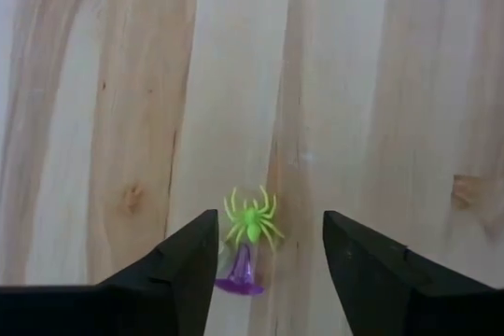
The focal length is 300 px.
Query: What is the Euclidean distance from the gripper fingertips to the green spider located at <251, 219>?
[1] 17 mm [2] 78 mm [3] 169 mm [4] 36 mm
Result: [4] 36 mm
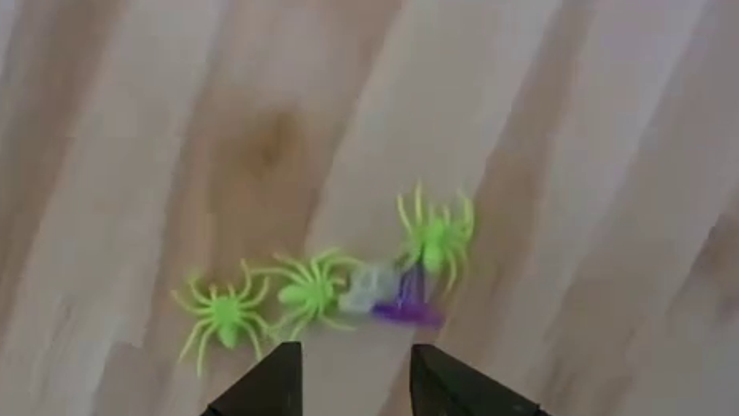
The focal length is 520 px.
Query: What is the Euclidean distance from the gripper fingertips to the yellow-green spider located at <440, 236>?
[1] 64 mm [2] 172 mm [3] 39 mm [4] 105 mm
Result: [1] 64 mm
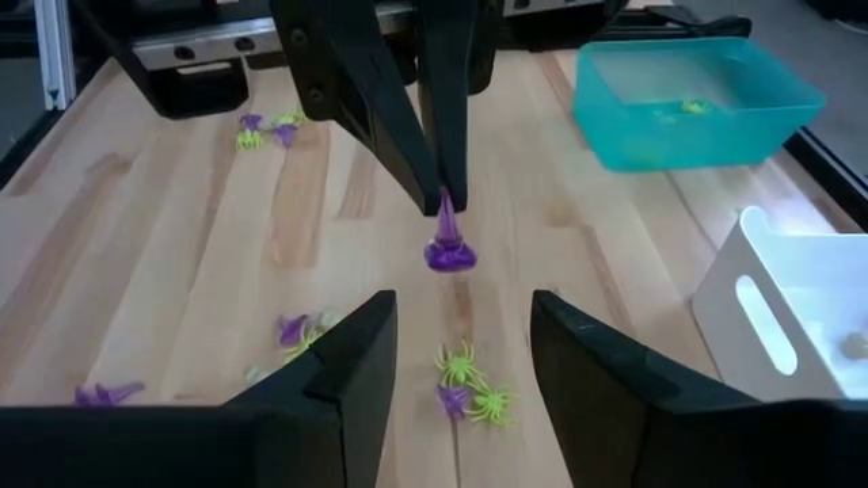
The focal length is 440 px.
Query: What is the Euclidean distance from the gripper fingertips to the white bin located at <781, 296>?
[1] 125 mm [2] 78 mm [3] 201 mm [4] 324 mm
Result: [3] 201 mm
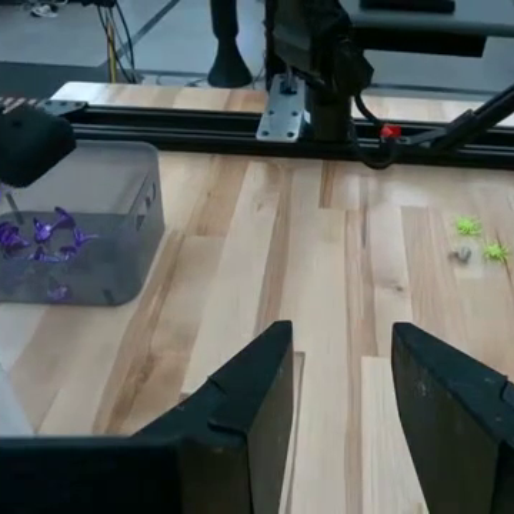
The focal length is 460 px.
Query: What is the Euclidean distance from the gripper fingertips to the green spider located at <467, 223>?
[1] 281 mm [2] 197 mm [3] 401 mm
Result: [3] 401 mm
